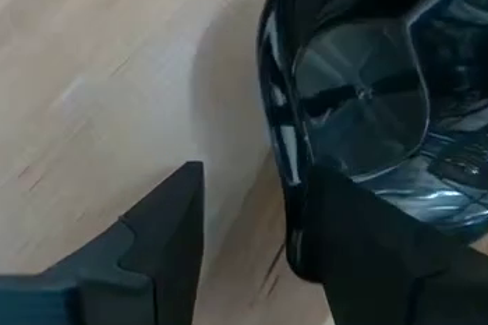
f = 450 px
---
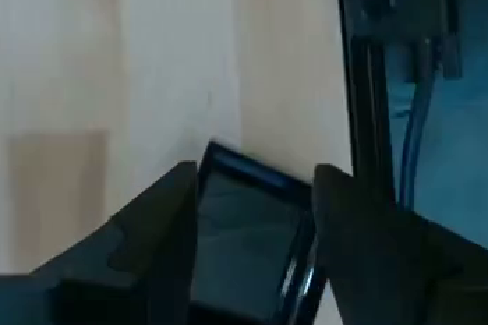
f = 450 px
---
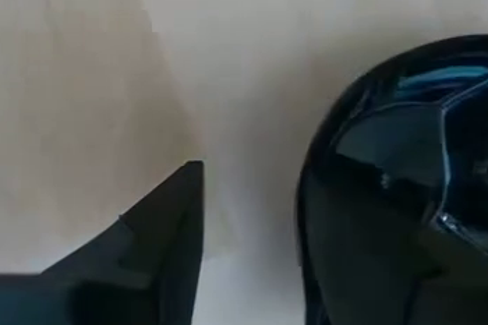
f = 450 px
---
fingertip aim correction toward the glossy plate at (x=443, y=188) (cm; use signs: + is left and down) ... [-5, 0]
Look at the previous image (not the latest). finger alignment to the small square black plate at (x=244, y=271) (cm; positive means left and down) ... [0, 6]
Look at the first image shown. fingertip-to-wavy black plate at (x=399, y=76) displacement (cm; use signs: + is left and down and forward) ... [-4, -2, 2]
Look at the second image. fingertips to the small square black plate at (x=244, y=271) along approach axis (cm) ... 4
